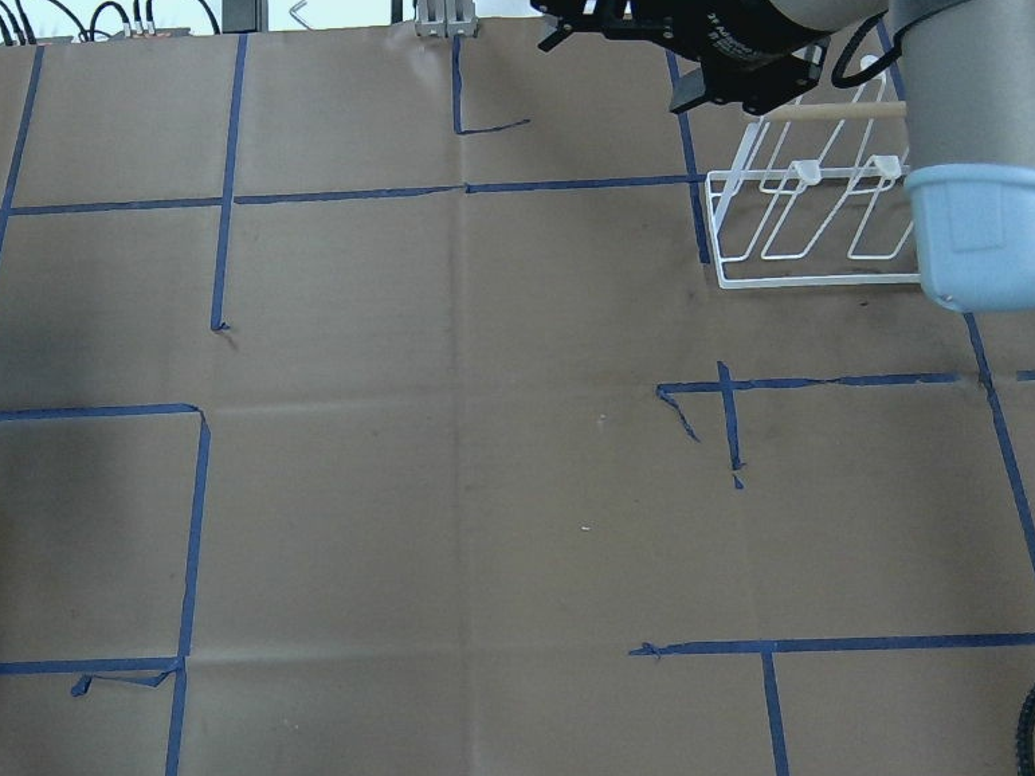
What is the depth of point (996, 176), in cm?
28.9
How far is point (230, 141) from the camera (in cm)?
102.9
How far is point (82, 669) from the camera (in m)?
0.799
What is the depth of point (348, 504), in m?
0.846
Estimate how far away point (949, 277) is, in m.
0.310
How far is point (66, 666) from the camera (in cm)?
80.0
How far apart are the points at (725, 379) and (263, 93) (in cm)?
59.2
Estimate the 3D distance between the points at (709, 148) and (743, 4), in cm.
61.7
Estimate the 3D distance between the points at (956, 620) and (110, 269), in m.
0.853
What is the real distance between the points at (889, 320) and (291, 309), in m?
0.579
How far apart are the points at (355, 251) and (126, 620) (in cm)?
41.6
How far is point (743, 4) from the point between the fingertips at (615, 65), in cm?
16.3
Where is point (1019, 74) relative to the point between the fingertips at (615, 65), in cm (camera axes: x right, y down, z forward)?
7.1, 10.4, -27.4
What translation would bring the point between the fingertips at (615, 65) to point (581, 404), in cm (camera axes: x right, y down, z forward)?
2.7, 19.9, 31.5
